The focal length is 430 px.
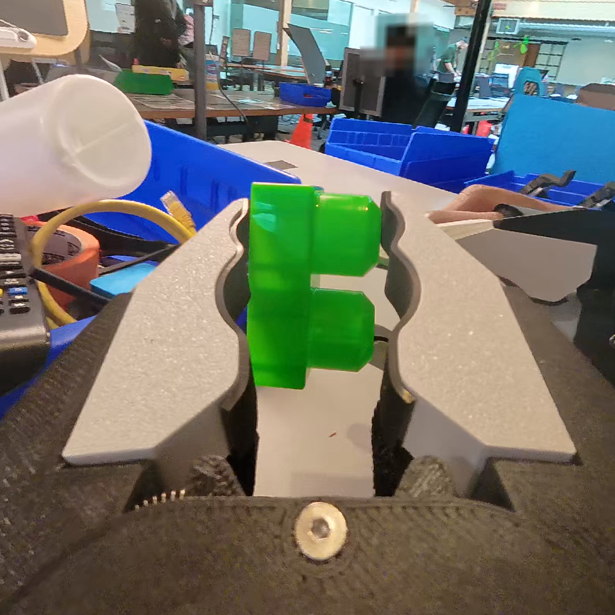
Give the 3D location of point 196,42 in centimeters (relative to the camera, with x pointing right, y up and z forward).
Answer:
(-20.0, 48.1, 70.6)

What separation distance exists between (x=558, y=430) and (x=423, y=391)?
0.020 metres

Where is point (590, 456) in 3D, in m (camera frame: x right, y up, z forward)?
(0.041, -0.021, 0.065)

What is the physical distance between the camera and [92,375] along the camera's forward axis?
0.255 ft

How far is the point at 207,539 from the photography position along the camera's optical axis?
55 mm

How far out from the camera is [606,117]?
2.235 feet

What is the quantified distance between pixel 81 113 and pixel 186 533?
250mm

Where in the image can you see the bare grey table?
(306, 163)

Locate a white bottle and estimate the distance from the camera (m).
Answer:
[19, 146], 0.229 m

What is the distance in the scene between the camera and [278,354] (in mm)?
139

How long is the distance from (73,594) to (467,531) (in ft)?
0.144

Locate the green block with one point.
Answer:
(306,289)

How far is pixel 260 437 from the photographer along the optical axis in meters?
0.230

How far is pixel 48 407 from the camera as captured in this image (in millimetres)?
73

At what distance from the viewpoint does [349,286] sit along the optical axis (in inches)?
14.43

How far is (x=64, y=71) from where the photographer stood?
1.760m
